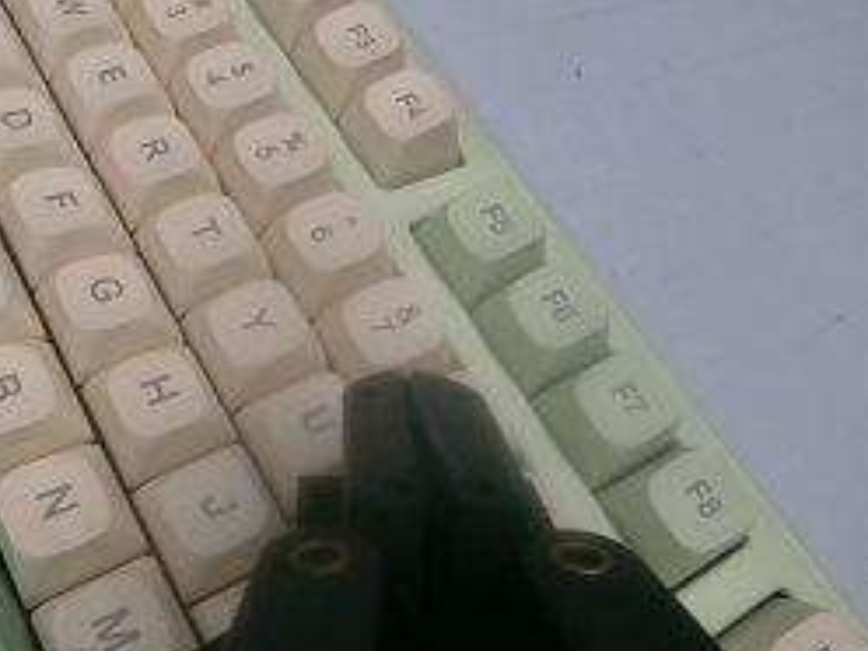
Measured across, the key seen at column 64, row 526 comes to 1.7cm.
